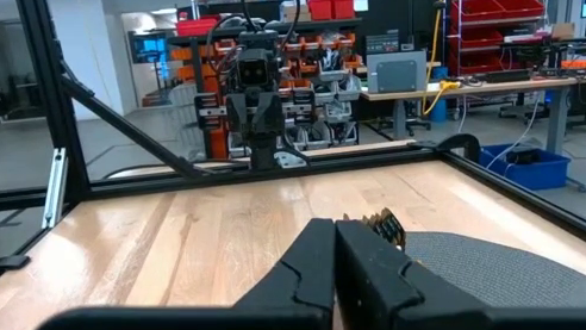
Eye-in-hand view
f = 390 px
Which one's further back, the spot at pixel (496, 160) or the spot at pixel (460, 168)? spot at pixel (496, 160)
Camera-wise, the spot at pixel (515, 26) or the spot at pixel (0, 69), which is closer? spot at pixel (515, 26)
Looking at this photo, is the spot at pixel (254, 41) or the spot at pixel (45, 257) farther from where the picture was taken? spot at pixel (254, 41)
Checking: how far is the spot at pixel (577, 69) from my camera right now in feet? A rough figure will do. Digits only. 8
